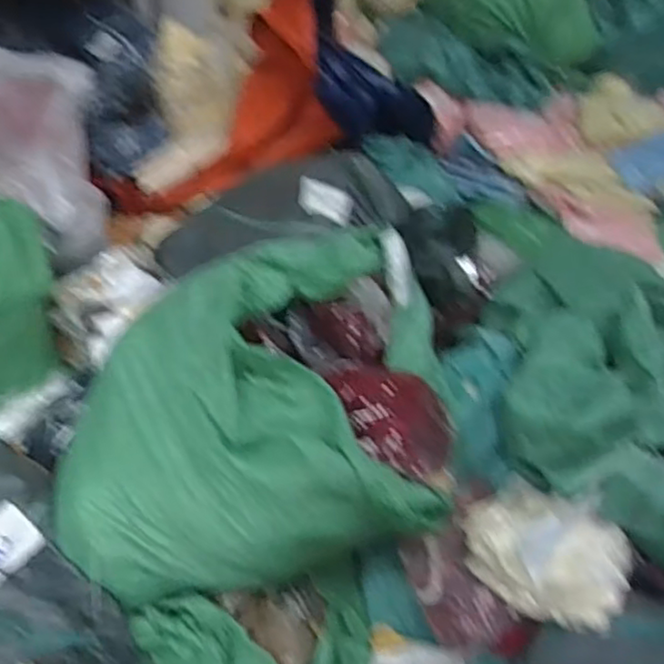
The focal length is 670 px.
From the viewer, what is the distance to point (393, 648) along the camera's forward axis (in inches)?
50.71

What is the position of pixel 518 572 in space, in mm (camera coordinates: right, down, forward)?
(338, 435, 1206)

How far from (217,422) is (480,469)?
570mm

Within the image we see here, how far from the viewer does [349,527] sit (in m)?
1.066

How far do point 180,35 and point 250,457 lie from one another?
1.950 m

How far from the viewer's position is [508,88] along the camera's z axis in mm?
2503

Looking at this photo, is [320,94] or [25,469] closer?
[25,469]

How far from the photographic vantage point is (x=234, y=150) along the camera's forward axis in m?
2.210

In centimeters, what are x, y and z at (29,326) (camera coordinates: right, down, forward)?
(-76.4, -1.3, 168.5)

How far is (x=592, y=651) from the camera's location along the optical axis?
1170 mm

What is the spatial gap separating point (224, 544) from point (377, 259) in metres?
0.655

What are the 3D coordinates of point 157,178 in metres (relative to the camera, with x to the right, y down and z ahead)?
(-0.596, -0.525, 2.283)

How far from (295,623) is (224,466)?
34.2cm

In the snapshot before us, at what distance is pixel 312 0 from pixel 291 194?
75.0 cm

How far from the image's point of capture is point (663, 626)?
1.233 meters

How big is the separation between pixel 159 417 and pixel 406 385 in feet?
1.605

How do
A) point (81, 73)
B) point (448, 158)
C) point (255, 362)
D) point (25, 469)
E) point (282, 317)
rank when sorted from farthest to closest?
1. point (448, 158)
2. point (81, 73)
3. point (25, 469)
4. point (282, 317)
5. point (255, 362)

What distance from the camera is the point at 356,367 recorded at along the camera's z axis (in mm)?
1314

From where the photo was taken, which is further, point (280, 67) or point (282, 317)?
point (280, 67)

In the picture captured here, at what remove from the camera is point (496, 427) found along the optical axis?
1367 mm

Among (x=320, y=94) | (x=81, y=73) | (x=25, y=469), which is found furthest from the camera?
(x=320, y=94)

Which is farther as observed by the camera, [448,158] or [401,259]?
[448,158]

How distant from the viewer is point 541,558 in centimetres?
119.4
